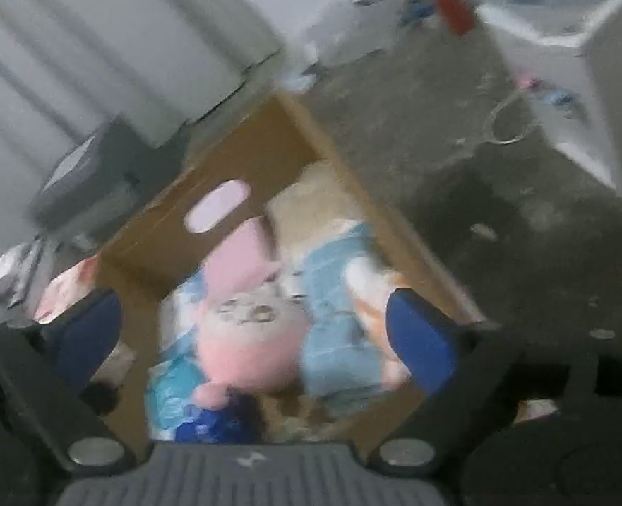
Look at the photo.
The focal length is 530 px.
What's the depth to the pink plush toy at (251, 332)? Tell me briefly.
Answer: It's roughly 39 cm from the lens.
What's the depth to the box at (244, 145)? Tell me briefly.
Answer: It's roughly 54 cm from the lens.
What's the depth to the spot at (304, 5)? Tell me briefly.
Answer: It's roughly 202 cm from the lens.
What's the depth to the spot at (414, 160)? Tell me briefly.
Answer: It's roughly 129 cm from the lens.
What's the depth to the spot at (478, 79)? Tell me briefly.
Answer: It's roughly 130 cm from the lens.
